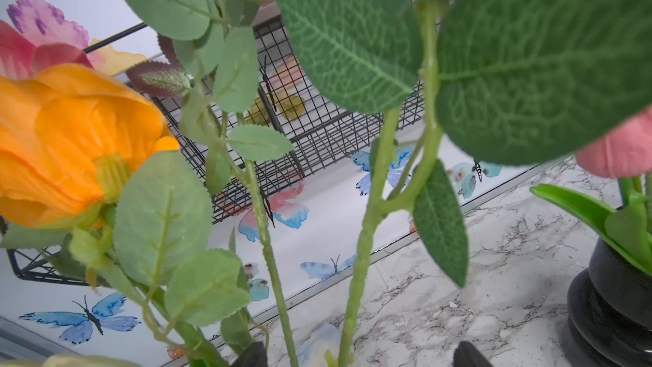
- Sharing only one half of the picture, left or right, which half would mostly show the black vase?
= right
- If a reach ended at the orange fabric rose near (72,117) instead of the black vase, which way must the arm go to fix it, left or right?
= right
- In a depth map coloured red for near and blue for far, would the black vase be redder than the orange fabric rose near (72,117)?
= no
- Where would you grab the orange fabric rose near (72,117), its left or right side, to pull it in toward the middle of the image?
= right
